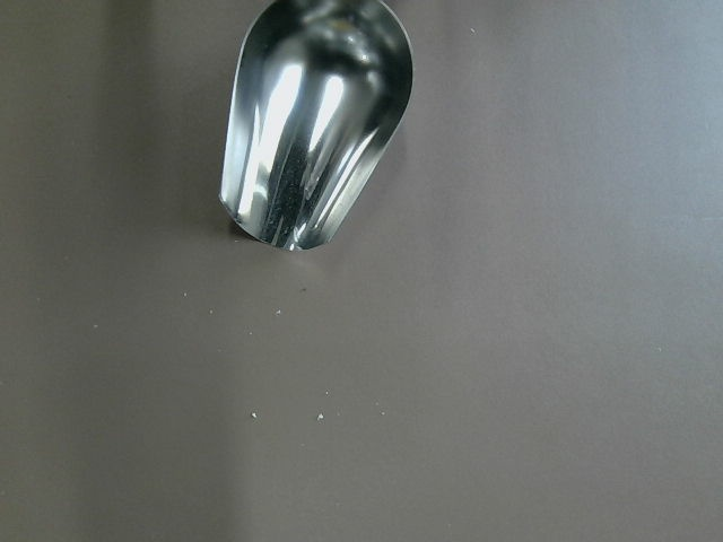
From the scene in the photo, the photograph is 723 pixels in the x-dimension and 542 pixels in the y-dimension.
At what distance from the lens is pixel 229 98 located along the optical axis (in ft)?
1.053

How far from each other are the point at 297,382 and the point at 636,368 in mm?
215

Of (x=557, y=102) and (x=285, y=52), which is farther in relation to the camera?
(x=557, y=102)

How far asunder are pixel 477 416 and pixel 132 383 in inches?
8.16

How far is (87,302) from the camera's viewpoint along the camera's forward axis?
12.02 inches

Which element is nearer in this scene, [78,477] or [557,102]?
[78,477]

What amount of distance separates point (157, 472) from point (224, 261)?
12.9 cm

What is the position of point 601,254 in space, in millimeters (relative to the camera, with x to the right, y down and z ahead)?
(154, -9, 337)

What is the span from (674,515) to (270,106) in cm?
35.5

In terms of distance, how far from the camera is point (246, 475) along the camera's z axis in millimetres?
308

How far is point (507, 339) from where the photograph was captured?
0.328 metres

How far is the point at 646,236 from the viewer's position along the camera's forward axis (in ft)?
1.116

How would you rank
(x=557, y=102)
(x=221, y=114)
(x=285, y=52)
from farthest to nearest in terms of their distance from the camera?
(x=557, y=102)
(x=221, y=114)
(x=285, y=52)

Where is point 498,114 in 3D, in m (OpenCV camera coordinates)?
(0.087, -0.100, 0.336)

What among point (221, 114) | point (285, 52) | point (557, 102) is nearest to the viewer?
point (285, 52)

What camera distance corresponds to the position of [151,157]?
1.029 ft

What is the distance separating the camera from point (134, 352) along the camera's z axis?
30.6 centimetres

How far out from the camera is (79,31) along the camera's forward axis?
31.4cm

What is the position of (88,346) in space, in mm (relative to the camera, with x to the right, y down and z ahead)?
(-160, 45, 304)

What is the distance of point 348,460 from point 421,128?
0.689ft

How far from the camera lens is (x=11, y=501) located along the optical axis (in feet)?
0.967

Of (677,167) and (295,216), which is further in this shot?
(677,167)

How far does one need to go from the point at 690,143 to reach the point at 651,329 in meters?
0.127
